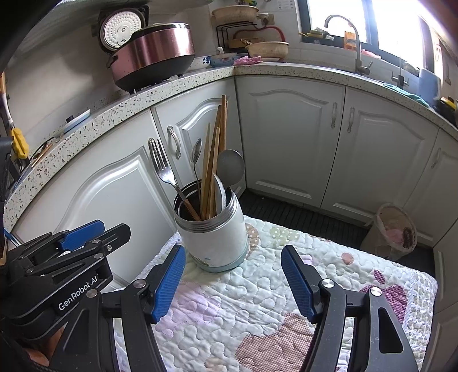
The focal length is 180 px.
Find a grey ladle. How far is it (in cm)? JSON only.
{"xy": [231, 164], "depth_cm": 20.8}
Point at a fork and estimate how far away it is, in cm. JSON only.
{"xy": [164, 172], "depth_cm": 23.4}
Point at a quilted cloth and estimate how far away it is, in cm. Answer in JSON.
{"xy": [237, 319], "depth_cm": 22.1}
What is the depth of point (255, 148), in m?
0.853
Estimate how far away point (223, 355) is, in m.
0.182
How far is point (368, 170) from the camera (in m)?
0.594
